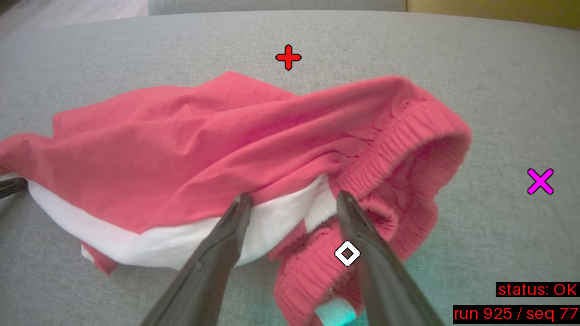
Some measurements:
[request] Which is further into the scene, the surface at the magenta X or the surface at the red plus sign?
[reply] surface at the red plus sign
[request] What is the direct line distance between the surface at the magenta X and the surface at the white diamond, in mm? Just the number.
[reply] 169
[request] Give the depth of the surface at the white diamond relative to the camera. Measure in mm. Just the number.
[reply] 88
